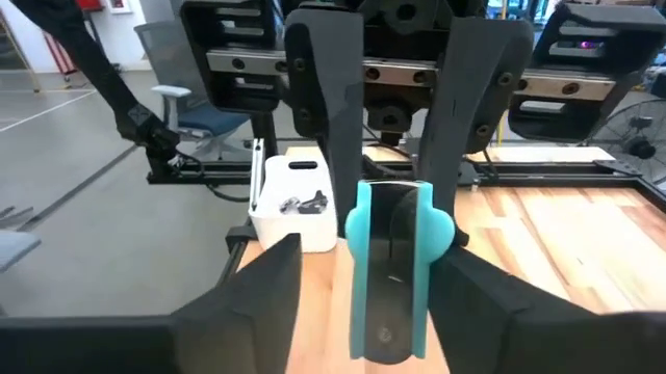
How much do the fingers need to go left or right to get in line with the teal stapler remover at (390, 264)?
6 mm to the right
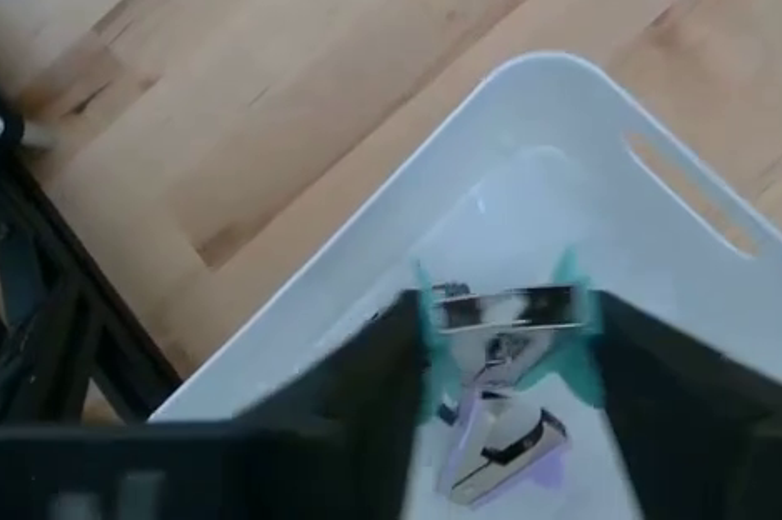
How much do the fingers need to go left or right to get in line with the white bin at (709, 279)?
90 mm to the right
